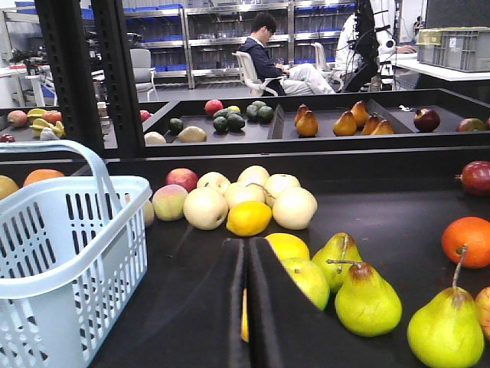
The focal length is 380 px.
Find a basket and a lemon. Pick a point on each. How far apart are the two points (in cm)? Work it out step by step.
Basket: at (73, 244), depth: about 63.2 cm
Lemon: at (249, 218), depth: about 67.9 cm
Gap in the image plane: about 29.2 cm
Depth gap = 67.9 - 63.2 = 4.7 cm
Distance = sqrt(gap in the image plane^2 + depth gap^2) = sqrt(29.2^2 + 4.7^2) = 29.6 cm
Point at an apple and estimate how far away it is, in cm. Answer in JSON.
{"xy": [426, 119], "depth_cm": 122.2}
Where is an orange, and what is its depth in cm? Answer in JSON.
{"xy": [470, 230], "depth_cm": 55.9}
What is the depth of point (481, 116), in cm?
127.8
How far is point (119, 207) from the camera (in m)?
0.48
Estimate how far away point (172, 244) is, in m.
0.69
